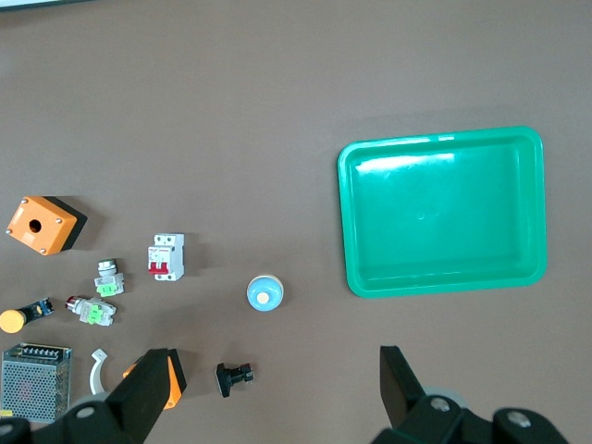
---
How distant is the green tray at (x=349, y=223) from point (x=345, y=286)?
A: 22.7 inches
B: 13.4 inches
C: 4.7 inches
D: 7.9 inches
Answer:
C
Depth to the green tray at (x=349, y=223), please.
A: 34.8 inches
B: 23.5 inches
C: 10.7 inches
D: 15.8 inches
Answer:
B
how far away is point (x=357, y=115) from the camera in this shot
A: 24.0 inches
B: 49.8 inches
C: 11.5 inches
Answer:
A
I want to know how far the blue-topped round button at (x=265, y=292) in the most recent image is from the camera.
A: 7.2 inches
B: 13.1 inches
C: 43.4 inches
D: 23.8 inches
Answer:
D
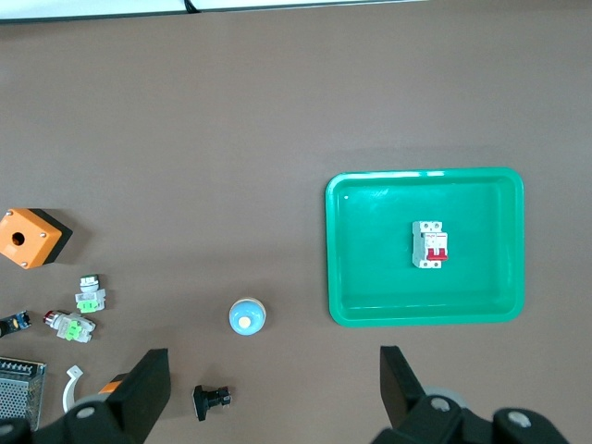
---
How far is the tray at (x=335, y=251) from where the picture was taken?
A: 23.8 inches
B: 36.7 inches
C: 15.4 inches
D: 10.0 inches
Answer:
A
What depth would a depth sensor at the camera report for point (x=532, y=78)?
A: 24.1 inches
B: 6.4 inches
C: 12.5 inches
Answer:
A
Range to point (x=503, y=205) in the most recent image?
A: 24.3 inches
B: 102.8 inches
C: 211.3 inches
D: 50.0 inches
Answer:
A
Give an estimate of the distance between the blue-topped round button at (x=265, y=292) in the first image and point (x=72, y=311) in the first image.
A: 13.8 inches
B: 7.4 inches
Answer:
A
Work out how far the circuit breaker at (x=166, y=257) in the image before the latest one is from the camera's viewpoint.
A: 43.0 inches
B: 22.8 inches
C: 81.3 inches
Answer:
B
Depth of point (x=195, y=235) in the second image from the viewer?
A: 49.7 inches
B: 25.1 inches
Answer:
B
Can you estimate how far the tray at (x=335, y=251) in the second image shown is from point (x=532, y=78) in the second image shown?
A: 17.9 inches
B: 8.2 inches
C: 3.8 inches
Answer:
A
